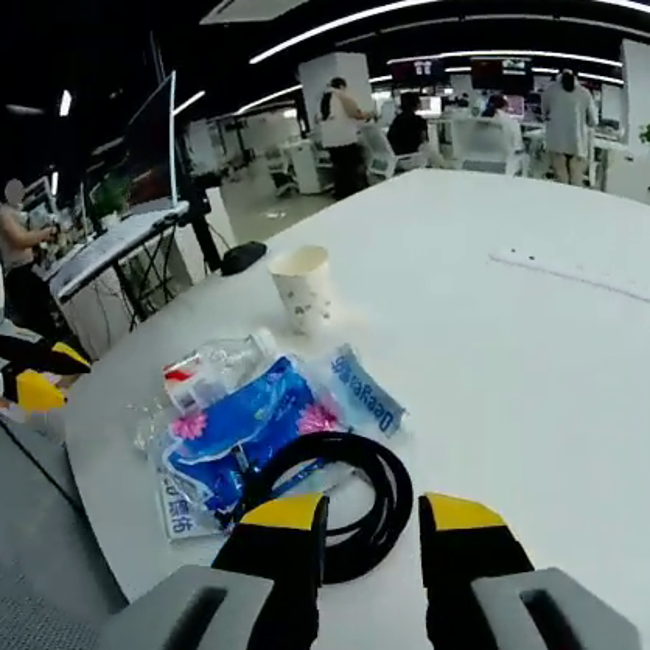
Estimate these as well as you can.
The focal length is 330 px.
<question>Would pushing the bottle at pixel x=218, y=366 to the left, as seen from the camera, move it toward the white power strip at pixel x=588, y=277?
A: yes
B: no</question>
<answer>B</answer>
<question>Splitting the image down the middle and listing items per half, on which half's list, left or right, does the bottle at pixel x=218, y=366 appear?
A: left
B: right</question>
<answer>A</answer>
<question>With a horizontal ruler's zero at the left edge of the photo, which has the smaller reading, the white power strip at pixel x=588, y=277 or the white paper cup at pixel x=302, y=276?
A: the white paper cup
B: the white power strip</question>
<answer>A</answer>
